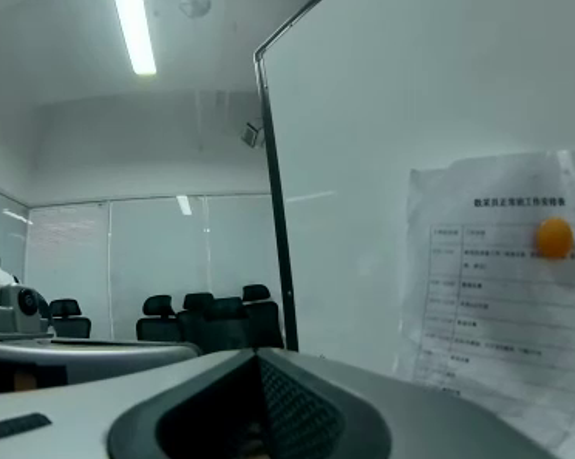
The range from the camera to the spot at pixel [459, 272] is eighteen centimetres.
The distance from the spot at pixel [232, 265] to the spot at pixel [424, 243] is two hundred fifty-nine centimetres.
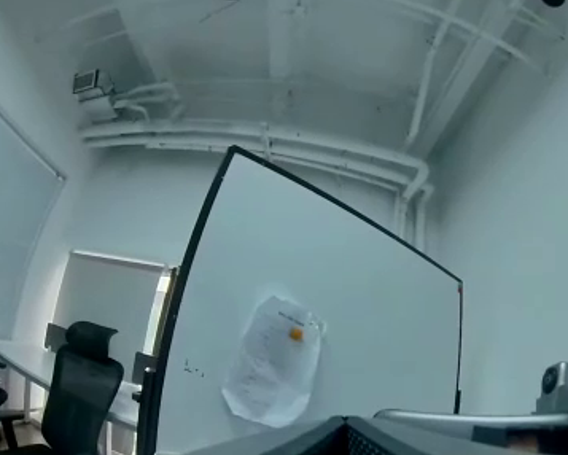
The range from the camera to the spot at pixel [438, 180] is two hundred seventeen centimetres.
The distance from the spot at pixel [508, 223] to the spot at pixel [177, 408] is one hundred seventy-five centimetres.
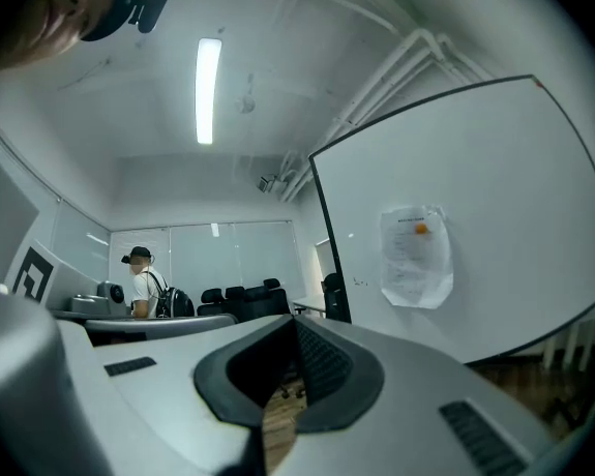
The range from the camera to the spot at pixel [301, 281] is three hundred five centimetres.
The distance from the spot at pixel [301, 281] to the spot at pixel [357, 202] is two hundred seventy-three centimetres.
